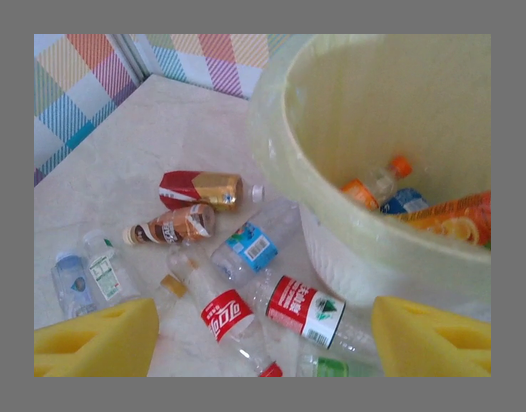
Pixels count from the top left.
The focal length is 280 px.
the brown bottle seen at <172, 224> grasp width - 5 cm
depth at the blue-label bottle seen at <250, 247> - 41 cm
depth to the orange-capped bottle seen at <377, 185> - 43 cm
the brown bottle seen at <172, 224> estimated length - 17 cm
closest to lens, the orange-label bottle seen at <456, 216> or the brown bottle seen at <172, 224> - The orange-label bottle
